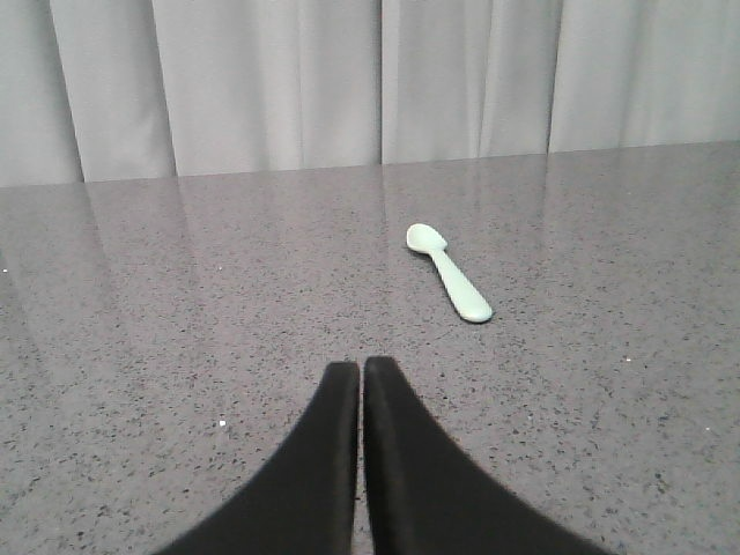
Q1. How far sideways must you move the gripper to be aligned with the spoon?
A1. Right by 0.063 meters

Q2. Determine if the end effector, advanced 0.6 meters along its pointing direction, would still be short of the spoon. (Y/N)
A2. N

